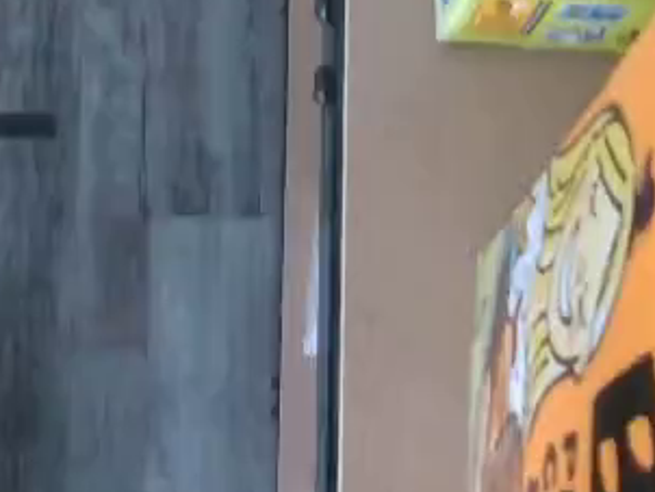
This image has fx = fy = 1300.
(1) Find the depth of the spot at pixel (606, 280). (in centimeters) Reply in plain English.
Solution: The range from the camera to the spot at pixel (606, 280) is 15.1 centimeters.
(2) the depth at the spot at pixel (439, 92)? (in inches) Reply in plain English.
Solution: The z-distance from the camera to the spot at pixel (439, 92) is 11.0 inches.
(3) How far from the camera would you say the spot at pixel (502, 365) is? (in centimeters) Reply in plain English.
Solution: Relative to the camera, the spot at pixel (502, 365) sits at a depth of 22.0 centimeters.
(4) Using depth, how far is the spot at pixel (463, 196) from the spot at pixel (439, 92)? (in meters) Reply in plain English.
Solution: A straight line from the spot at pixel (463, 196) to the spot at pixel (439, 92) would be 0.024 meters long.
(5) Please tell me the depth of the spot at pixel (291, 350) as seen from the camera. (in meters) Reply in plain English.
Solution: From the viewpoint of this photo, the spot at pixel (291, 350) is 0.901 meters away.
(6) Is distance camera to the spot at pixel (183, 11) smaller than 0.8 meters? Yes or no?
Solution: No.
